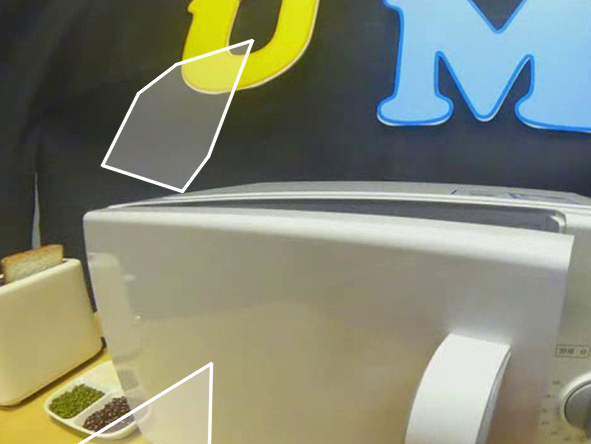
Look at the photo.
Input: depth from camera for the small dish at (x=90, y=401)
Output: 0.434 m
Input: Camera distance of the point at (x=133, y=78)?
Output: 0.785 m
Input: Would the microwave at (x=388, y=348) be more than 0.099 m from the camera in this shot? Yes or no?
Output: Yes
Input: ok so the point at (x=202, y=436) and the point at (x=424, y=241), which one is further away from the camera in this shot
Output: The point at (x=202, y=436)
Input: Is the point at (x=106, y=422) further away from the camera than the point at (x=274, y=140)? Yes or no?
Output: No
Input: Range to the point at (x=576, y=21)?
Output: 0.451 m
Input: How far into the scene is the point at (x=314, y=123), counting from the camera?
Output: 0.643 m
